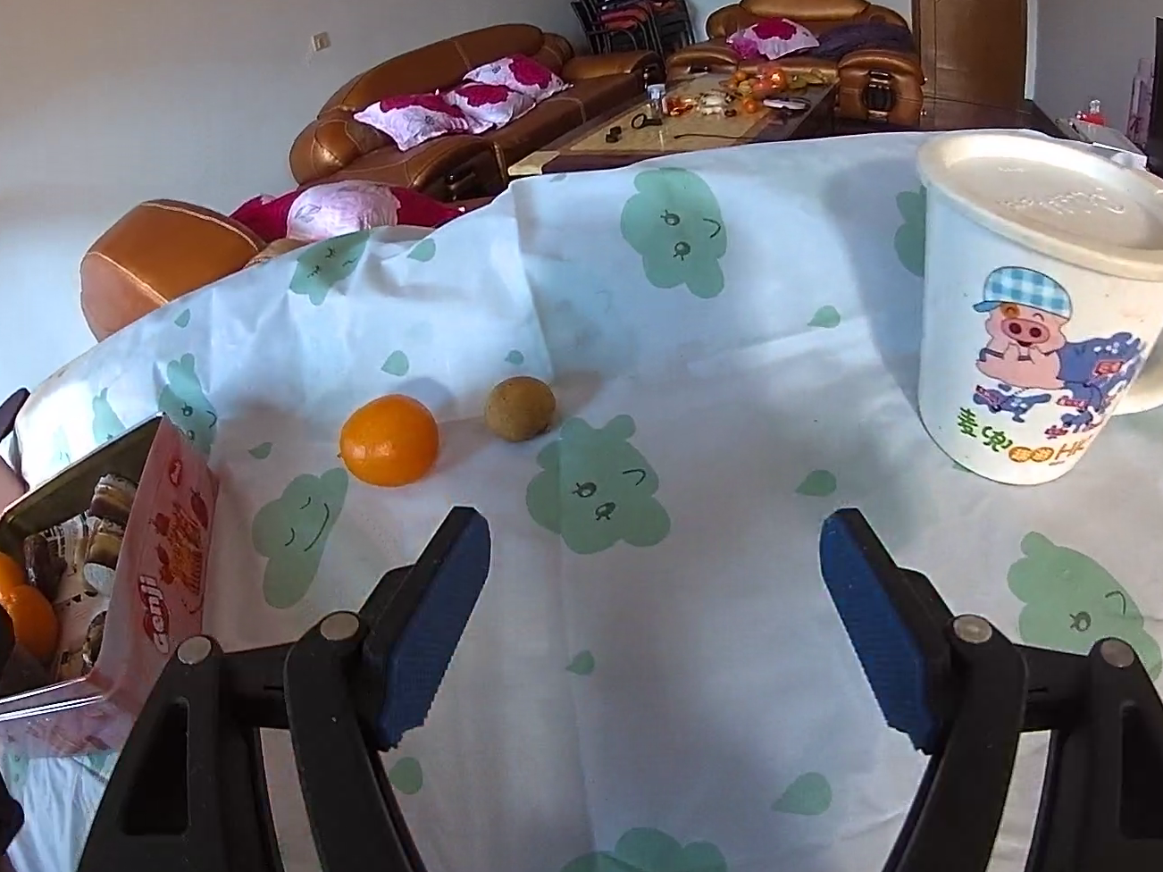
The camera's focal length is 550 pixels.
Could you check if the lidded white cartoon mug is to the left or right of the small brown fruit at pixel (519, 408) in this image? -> right
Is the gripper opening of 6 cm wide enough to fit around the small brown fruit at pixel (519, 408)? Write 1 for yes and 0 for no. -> 1
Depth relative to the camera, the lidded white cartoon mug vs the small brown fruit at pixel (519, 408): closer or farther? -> closer
